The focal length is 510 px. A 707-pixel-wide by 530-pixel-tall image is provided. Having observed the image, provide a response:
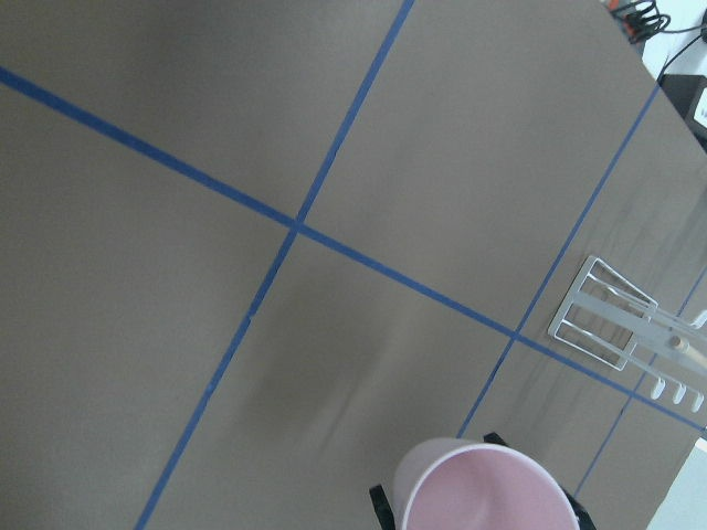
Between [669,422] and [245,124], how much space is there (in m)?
1.098

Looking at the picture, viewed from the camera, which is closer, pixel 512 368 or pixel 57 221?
pixel 57 221

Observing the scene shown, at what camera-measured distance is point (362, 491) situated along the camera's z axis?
0.683 meters

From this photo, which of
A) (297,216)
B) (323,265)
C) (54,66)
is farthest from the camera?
(323,265)

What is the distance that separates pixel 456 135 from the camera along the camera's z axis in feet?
1.885

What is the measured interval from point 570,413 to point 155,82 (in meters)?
0.813

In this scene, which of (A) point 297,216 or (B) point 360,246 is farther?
(B) point 360,246

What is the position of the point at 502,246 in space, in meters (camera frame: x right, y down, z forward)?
(0.192, -0.028, 0.667)

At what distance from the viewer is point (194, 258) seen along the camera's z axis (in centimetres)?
47.4

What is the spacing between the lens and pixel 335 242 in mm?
542

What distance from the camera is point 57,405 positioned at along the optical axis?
45.4 cm

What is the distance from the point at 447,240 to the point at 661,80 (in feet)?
1.824

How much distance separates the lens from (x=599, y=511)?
1.059m

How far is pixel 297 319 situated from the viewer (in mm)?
549

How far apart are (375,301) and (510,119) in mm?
267

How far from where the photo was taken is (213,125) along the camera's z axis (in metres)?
0.444

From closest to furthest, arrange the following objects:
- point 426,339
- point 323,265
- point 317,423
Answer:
point 323,265 < point 317,423 < point 426,339

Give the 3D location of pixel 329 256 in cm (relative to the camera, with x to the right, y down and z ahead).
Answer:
(-2.6, -1.2, 54.4)

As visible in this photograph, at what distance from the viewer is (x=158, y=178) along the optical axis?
0.436m

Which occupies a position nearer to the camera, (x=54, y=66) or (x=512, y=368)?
(x=54, y=66)

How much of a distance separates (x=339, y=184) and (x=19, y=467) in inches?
15.44

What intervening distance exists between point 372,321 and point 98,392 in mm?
292

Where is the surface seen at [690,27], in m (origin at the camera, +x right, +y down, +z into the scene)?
(0.570, -0.408, 0.863)
